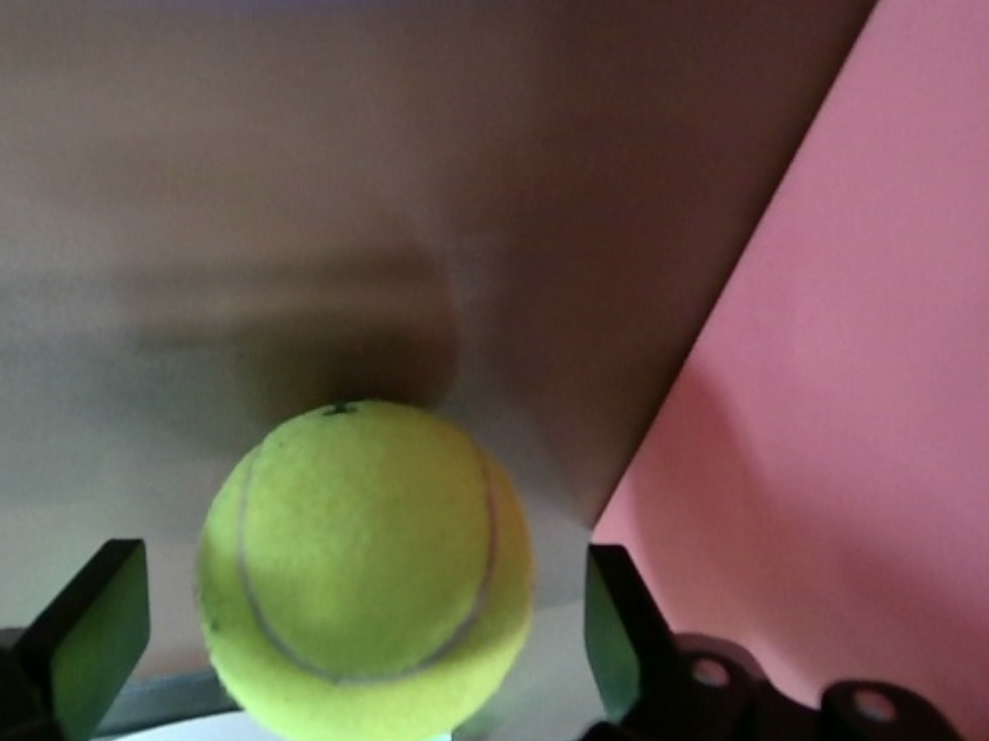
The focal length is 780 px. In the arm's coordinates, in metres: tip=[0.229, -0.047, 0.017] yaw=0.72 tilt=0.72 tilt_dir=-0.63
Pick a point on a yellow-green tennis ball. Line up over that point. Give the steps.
Yellow-green tennis ball: pixel (364, 554)
Spot straight below the gripper: (358, 471)
Error right in the image ≈ -0.002 m
Error up in the image ≈ 0.042 m (measured parallel to the ground, though from here the point appears below the landing spot)
Image right, in the arm's axes = (cos(yaw), sin(yaw)) = (cos(0.72), sin(0.72)) = (0.752, 0.659)
Image up, in the arm's axes = (-sin(yaw), cos(yaw)) = (-0.659, 0.752)
Move = error right × image right + error up × image up = -0.002 × (0.752, 0.659) + 0.042 × (-0.659, 0.752) = (-0.029, 0.030) m
Target = tip + move = (0.229, -0.047) + (-0.029, 0.030) = (0.200, -0.017) m
Length of the move = √((-0.029)² + 0.030²) = 0.042 m
Lined up before moving (within 0.02 m)? 0.042 ≥ 0.02, so no
